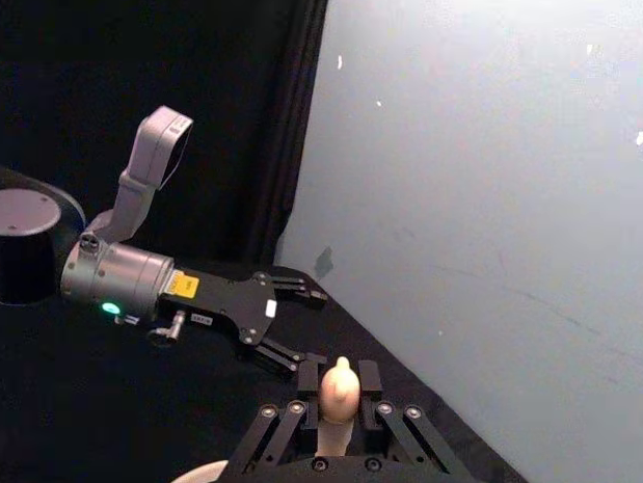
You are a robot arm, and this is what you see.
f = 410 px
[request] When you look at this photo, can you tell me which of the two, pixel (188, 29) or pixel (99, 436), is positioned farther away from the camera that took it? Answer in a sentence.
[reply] Pixel (188, 29) sits farther back.
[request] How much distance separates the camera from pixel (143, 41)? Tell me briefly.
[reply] Looks like 80.3 cm.
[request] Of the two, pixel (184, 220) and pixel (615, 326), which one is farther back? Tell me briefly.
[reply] Pixel (184, 220).
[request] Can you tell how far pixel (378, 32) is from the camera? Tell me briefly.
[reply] About 74.3 cm.
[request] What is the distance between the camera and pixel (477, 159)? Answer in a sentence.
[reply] It's about 53.0 cm away.
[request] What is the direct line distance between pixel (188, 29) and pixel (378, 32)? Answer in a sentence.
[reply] It's about 39.0 cm.
